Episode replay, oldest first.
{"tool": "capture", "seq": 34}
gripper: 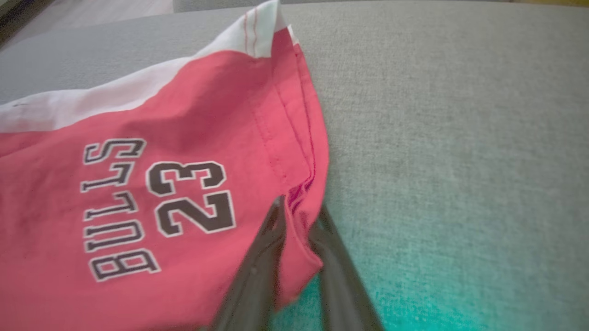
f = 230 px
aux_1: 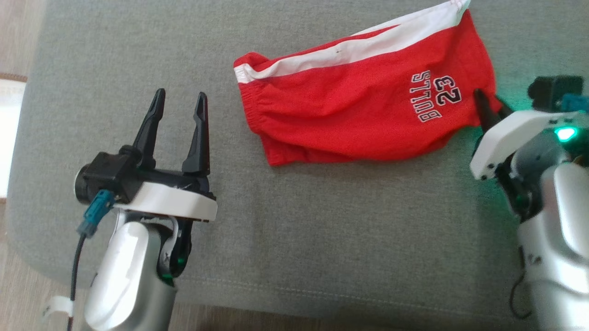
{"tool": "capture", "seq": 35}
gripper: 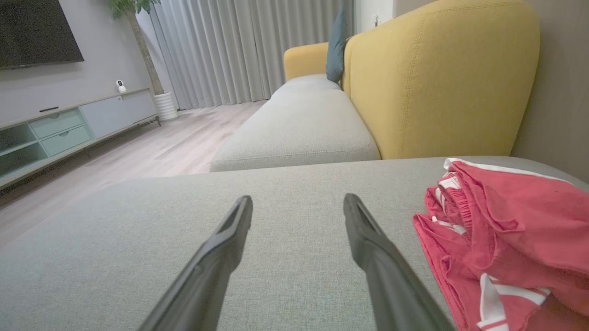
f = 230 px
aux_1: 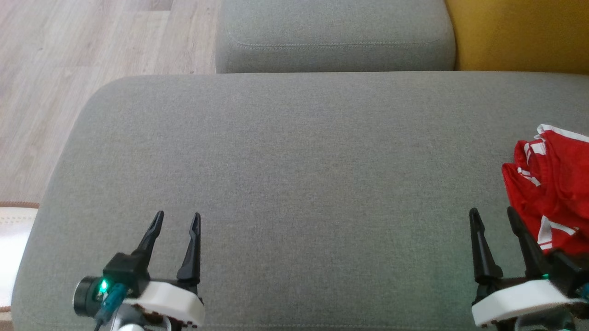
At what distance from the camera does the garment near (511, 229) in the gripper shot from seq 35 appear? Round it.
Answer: 0.16 m
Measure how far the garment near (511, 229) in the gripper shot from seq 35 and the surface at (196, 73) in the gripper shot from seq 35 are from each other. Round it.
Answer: 4.36 m
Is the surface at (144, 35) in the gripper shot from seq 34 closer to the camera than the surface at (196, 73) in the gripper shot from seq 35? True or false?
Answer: true
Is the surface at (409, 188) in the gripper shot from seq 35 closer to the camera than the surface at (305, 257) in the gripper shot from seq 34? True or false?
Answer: false
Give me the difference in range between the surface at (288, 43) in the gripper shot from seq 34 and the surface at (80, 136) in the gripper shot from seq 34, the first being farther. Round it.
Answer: 0.03 m
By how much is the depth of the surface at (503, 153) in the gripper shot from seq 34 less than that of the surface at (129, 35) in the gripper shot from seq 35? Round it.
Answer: 2.80 m
